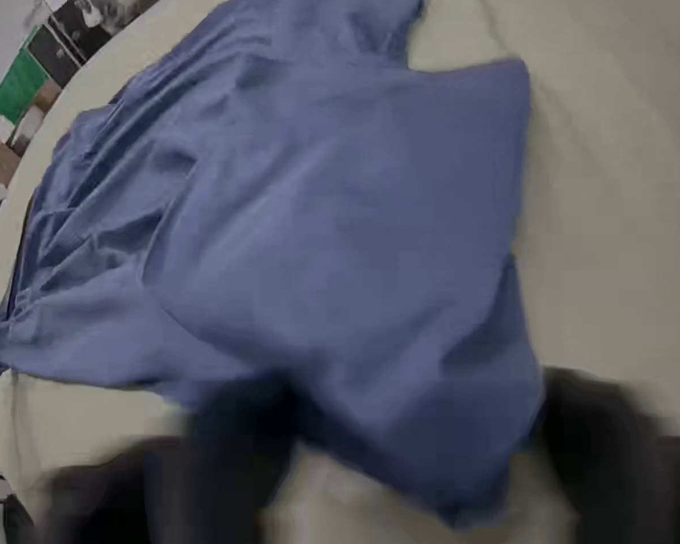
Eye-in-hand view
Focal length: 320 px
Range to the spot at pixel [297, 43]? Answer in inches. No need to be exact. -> 9 in
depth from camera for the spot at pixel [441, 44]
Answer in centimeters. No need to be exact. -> 17 cm
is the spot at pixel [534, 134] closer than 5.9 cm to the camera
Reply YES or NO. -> NO
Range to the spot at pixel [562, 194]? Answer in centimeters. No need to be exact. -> 11 cm
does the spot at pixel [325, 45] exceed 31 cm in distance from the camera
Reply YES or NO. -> NO
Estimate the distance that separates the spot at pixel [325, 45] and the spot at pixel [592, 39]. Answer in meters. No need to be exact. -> 0.20 m
